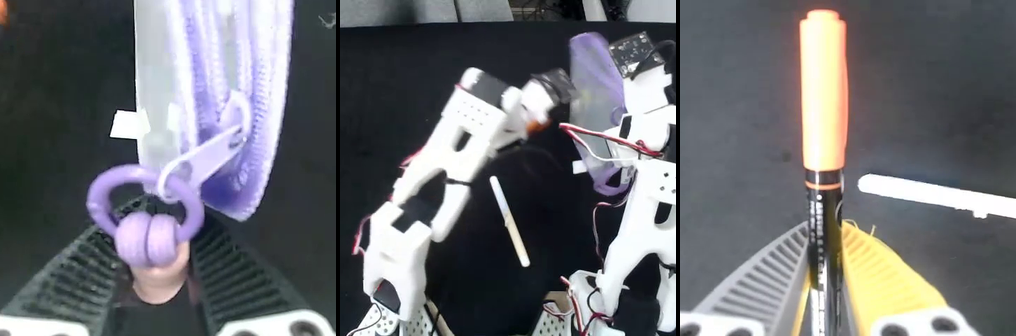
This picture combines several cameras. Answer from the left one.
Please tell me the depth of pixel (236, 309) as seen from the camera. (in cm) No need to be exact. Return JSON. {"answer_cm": 9}
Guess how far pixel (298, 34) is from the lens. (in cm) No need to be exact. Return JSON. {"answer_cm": 30}
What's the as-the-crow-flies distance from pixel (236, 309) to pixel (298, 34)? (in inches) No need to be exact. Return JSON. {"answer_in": 11}
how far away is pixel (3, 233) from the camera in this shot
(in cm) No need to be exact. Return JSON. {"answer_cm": 27}
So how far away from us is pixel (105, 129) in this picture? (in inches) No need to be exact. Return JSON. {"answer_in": 11}
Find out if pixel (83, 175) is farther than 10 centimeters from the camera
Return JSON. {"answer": true}
